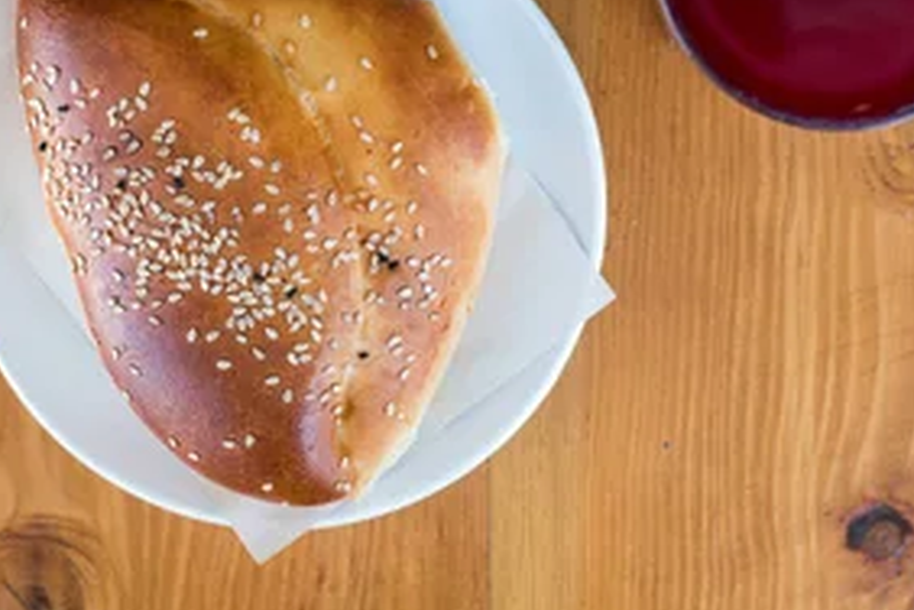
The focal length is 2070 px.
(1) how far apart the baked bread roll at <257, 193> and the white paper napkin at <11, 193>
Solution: about 3.0 inches
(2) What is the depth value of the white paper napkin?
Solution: about 20.0 inches
